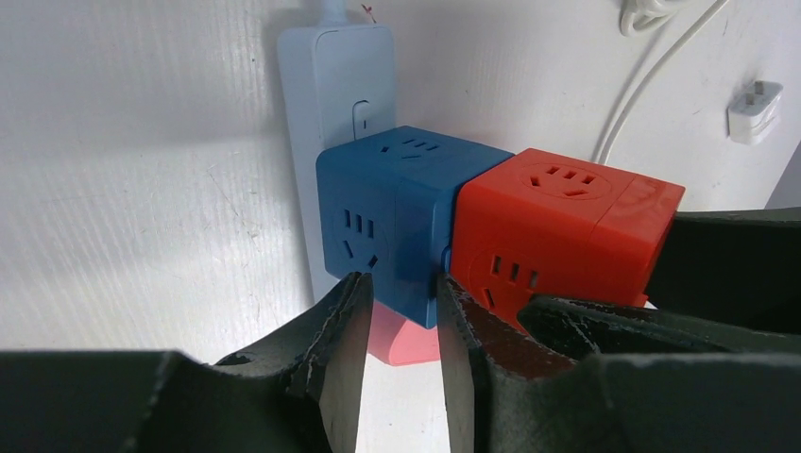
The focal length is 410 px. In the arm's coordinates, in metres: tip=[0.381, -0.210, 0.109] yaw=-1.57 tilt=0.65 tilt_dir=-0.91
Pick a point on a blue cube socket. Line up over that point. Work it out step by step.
Blue cube socket: pixel (397, 217)
Going straight down, the gripper lands at: (371, 249)
Offset right in the picture ≈ 0.006 m
Offset up in the picture ≈ 0.017 m
Picture right, in the arm's axes = (cos(yaw), sin(yaw)) = (cos(-1.57), sin(-1.57)) = (0.001, -1.000)
Picture up, in the arm's axes = (-sin(yaw), cos(yaw)) = (1.000, 0.001)
Move = offset right × picture right + offset up × picture up = 0.006 × (0.001, -1.000) + 0.017 × (1.000, 0.001) = (0.017, -0.006) m
Target = tip + move = (0.381, -0.210) + (0.017, -0.006) = (0.398, -0.216) m
Distance to move = √(0.017² + (-0.006)²) = 0.018 m
Lined up before the move (within 0.02 m)? 0.018 < 0.02, so yes
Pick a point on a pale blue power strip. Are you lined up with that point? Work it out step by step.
Pale blue power strip: pixel (335, 85)
Going straight down, the gripper lands at: (371, 249)
Offset right in the picture ≈ 0.008 m, ignoring height (the point only appears left of the landing spot because of the viewpoint)
Offset up in the picture ≈ 0.055 m
Picture right, in the arm's axes = (cos(yaw), sin(yaw)) = (cos(-1.57), sin(-1.57)) = (0.001, -1.000)
Picture up, in the arm's axes = (-sin(yaw), cos(yaw)) = (1.000, 0.001)
Move = offset right × picture right + offset up × picture up = 0.008 × (0.001, -1.000) + 0.055 × (1.000, 0.001) = (0.055, -0.008) m
Target = tip + move = (0.381, -0.210) + (0.055, -0.008) = (0.436, -0.218) m
Distance to move = √(0.055² + (-0.008)²) = 0.056 m
Lined up (within 0.02 m)? 0.056 ≥ 0.02, so no
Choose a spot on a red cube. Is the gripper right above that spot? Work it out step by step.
Red cube: pixel (557, 217)
Going straight down, the gripper lands at: (371, 249)
Offset right in the picture ≈ 0.036 m
Offset up in the picture ≈ 0.029 m
Picture right, in the arm's axes = (cos(yaw), sin(yaw)) = (cos(-1.57), sin(-1.57)) = (0.001, -1.000)
Picture up, in the arm's axes = (-sin(yaw), cos(yaw)) = (1.000, 0.001)
Move = offset right × picture right + offset up × picture up = 0.036 × (0.001, -1.000) + 0.029 × (1.000, 0.001) = (0.029, -0.036) m
Target = tip + move = (0.381, -0.210) + (0.029, -0.036) = (0.410, -0.246) m
Distance to move = √(0.029² + (-0.036)²) = 0.046 m
Lined up (within 0.02 m)? 0.046 ≥ 0.02, so no
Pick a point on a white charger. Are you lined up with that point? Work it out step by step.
White charger: pixel (754, 109)
Going straight down, the gripper lands at: (371, 249)
Offset right in the picture ≈ 0.426 m
Offset up in the picture ≈ 0.000 m
Picture right, in the arm's axes = (cos(yaw), sin(yaw)) = (cos(-1.57), sin(-1.57)) = (0.001, -1.000)
Picture up, in the arm's axes = (-sin(yaw), cos(yaw)) = (1.000, 0.001)
Move = offset right × picture right + offset up × picture up = 0.426 × (0.001, -1.000) + 0.000 × (1.000, 0.001) = (0.000, -0.426) m
Target = tip + move = (0.381, -0.210) + (0.000, -0.426) = (0.381, -0.636) m
Distance to move = √(0.000² + (-0.426)²) = 0.426 m
Lined up (within 0.02 m)? 0.426 ≥ 0.02, so no
